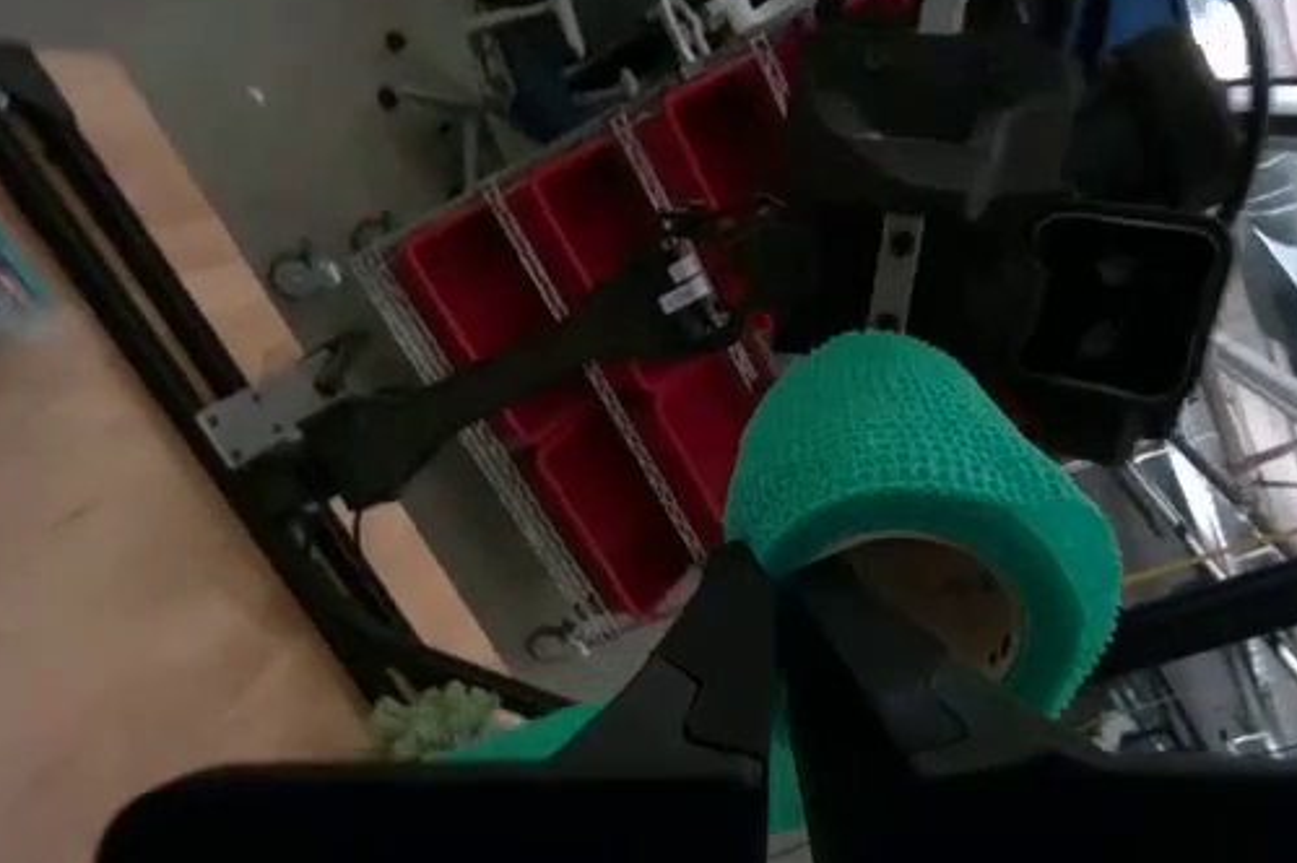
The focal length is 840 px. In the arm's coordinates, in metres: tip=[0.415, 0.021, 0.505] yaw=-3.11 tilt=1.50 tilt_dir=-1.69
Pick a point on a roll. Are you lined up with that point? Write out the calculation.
Roll: pixel (921, 484)
Spot straight below the gripper: (769, 582)
Error right in the image ≈ -0.009 m (measured parallel to the ground, though from here the point appears right of the landing spot)
Error up in the image ≈ -0.005 m (measured parallel to the ground, though from here the point appears above the landing spot)
Image right, in the arm's axes = (cos(yaw), sin(yaw)) = (cos(-3.11), sin(-3.11)) = (-1.000, -0.032)
Image up, in the arm's axes = (-sin(yaw), cos(yaw)) = (0.032, -1.000)
Move = error right × image right + error up × image up = -0.009 × (-1.000, -0.032) + (-0.005) × (0.032, -1.000) = (0.009, 0.005) m
New position = tip + move = (0.415, 0.021) + (0.009, 0.005) = (0.424, 0.026) m
Distance to move = √(0.009² + 0.005²) = 0.010 m
Lined up (within 0.02 m)? 0.010 < 0.02, so yes
